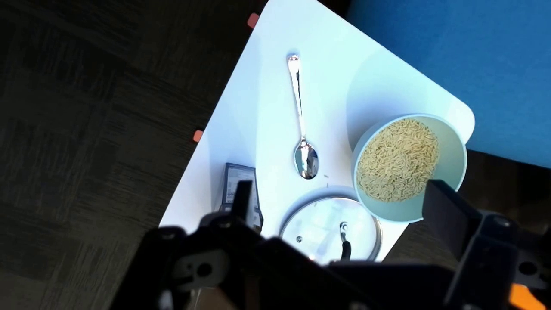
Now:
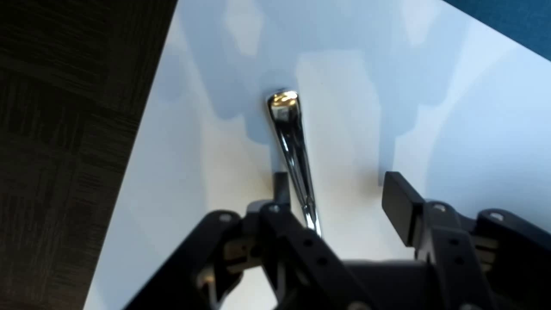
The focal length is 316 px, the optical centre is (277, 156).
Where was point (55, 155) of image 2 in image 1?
[91, 102]
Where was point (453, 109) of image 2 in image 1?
[357, 70]
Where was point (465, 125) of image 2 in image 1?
[362, 77]
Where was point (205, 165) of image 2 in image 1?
[260, 82]
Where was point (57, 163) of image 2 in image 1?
[92, 108]
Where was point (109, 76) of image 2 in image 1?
[142, 44]
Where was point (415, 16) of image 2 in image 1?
[344, 33]
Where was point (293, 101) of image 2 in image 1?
[297, 60]
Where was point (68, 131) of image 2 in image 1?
[104, 84]
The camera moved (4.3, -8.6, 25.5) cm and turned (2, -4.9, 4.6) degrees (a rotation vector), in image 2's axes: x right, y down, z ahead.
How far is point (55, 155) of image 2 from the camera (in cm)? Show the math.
Same point in image 1: (91, 102)
Lens distortion: small
Corrected for the turn = (91, 102) rotated by (-2, 4.9, -4.6) degrees = (123, 129)
Shift in x = 123 − 55 = 68 px
Pixels from centre = 123 − 277 = -154 px
Depth = (focal length × move right − pixels from centre × move ahead) ÷ shift = (316 × 4.3 − (-154) × 25.5) ÷ 68 = (1358.8 − (-3927)) ÷ 68 = 5285.8 ÷ 68 = 77.7 cm
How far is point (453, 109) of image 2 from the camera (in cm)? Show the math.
Same point in image 1: (357, 70)
Lens distortion: small
Corrected for the turn = (357, 70) rotated by (-2, 4.9, -4.6) degrees = (379, 72)
Shift in x = 379 − 453 = -74 px
Pixels from centre = 379 − 277 = 102 px
Depth = (focal length × move right − pixels from centre × move ahead) ÷ shift = (316 × 4.3 − 102 × 25.5) ÷ (-74) = (1358.8 − 2601) ÷ (-74) = -1242.2 ÷ (-74) = 16.8 cm
